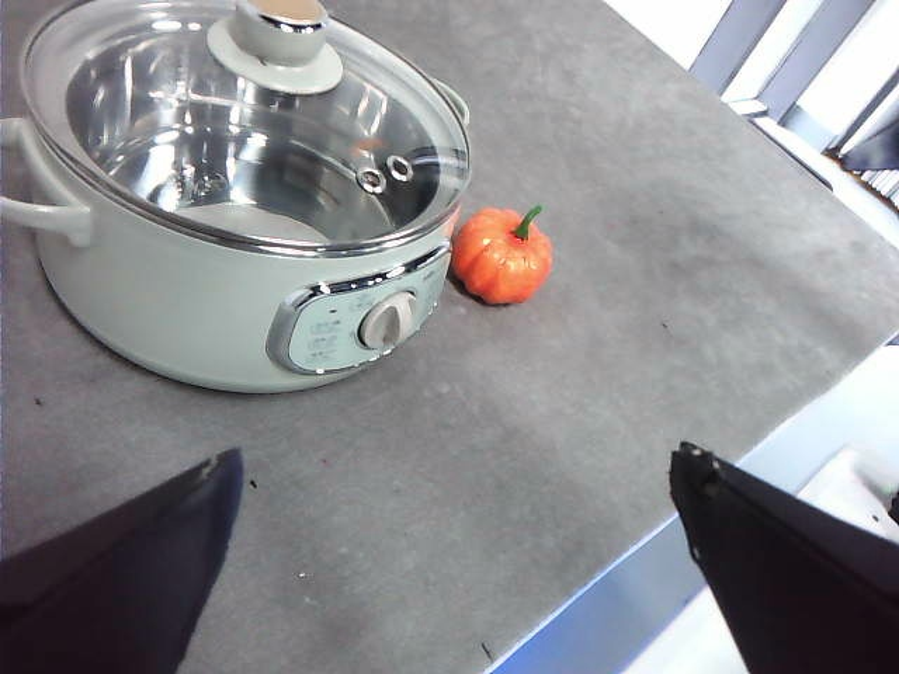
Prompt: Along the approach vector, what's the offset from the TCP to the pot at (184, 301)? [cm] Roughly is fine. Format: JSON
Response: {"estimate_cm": 19}

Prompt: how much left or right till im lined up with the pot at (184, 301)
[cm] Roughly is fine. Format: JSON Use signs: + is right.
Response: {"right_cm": -14}

